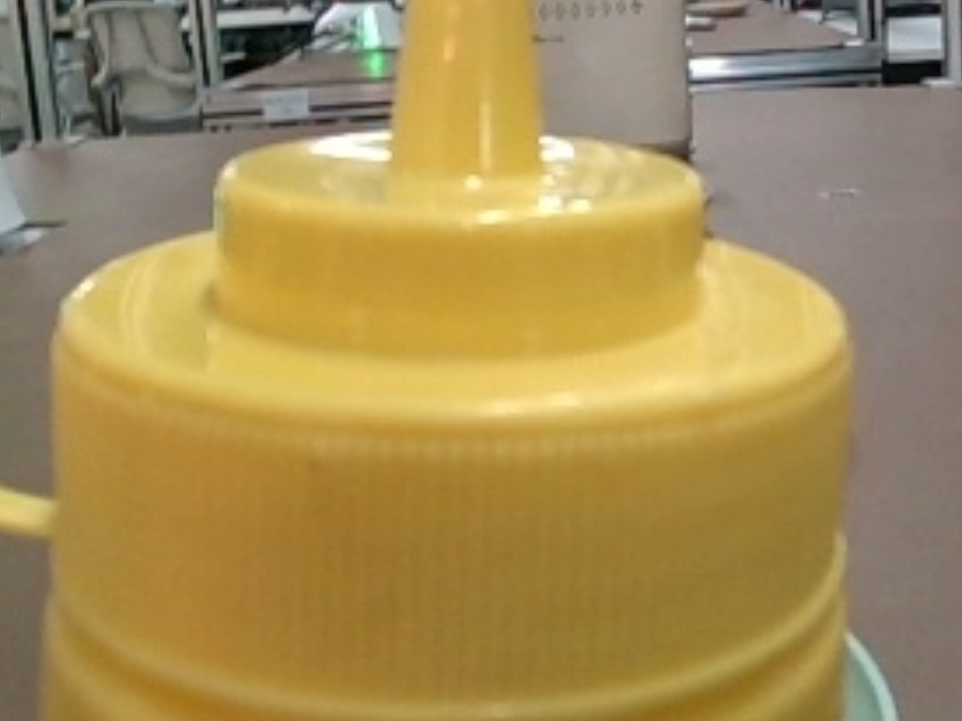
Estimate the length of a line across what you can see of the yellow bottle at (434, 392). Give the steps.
Real size ≈ 5.3 cm
Endpoints: (57, 382), (844, 403)
Apparent size = √((844 - 57)² + (403 - 382)²) = 787 px
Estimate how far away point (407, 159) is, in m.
0.10
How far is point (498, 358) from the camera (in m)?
0.09
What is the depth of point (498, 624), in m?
0.08
